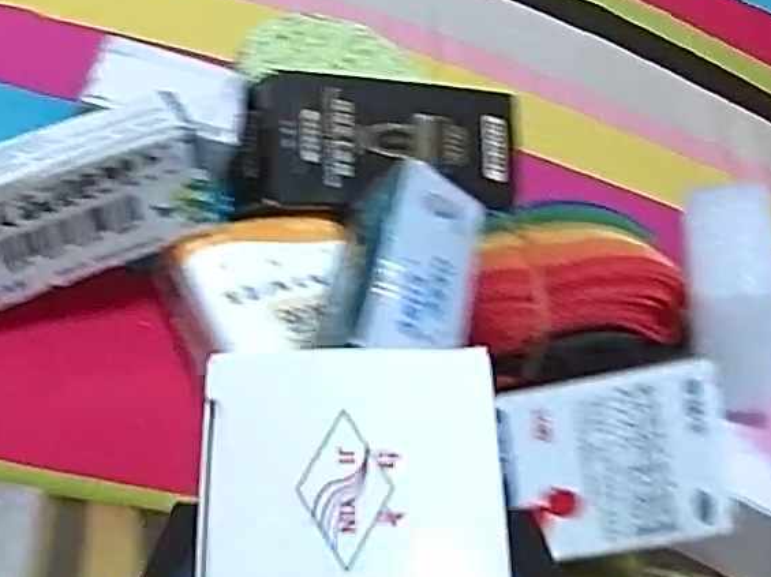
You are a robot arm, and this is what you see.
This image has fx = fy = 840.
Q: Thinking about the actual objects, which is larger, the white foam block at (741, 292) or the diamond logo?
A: The white foam block.
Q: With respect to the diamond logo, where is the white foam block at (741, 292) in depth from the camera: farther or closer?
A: Farther.
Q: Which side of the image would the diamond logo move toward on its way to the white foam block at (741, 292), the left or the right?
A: Right.
